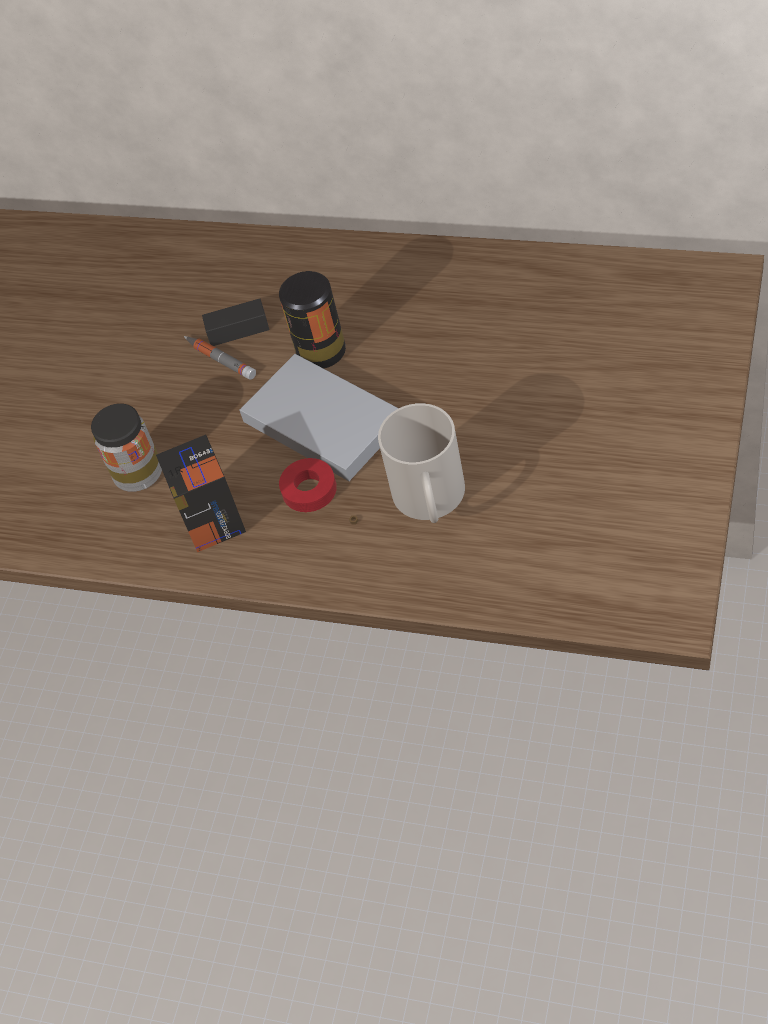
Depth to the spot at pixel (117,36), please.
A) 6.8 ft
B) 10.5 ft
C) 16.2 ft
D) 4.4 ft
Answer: A
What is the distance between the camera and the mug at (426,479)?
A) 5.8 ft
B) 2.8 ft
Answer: A
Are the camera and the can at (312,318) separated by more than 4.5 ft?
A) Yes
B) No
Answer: A
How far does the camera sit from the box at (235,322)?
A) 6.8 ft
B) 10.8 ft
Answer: A
